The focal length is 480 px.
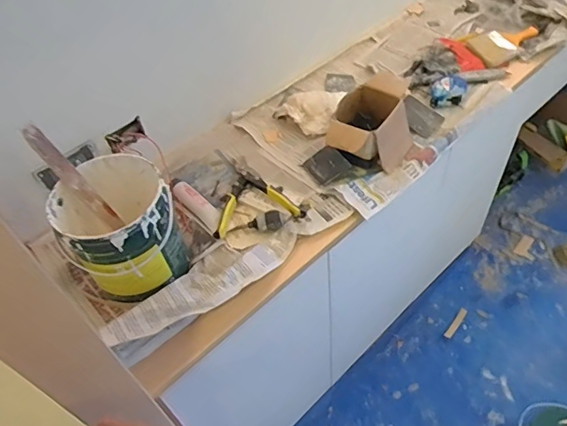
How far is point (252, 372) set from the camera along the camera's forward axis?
1039 mm

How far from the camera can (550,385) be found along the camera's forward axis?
155.6cm

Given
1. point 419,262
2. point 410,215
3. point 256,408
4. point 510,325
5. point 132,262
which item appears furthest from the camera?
point 510,325

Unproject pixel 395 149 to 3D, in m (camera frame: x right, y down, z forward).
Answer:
(0.236, -0.133, 0.994)

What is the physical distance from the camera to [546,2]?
1.289 m

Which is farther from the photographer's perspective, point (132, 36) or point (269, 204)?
point (269, 204)

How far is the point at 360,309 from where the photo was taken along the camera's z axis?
1.472 meters

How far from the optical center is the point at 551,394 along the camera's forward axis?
1529 millimetres

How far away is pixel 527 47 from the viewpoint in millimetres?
1226

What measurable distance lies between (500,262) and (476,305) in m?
0.237

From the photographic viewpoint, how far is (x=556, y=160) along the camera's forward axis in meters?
2.131

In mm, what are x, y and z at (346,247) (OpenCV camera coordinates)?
(177, 99, 1342)

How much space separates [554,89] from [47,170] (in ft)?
4.732

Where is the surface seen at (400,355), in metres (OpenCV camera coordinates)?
(0.408, 0.493, 1.646)

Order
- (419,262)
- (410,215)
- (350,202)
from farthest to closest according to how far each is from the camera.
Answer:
1. (419,262)
2. (410,215)
3. (350,202)

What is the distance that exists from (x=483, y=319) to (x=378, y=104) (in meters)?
1.052

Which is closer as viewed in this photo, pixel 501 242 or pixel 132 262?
pixel 132 262

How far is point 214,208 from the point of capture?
37.35 inches

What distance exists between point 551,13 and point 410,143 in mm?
641

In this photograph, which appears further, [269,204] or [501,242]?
[501,242]

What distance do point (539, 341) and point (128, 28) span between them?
1.630 meters

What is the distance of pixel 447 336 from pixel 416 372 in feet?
0.584

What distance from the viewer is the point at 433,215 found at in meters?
1.411
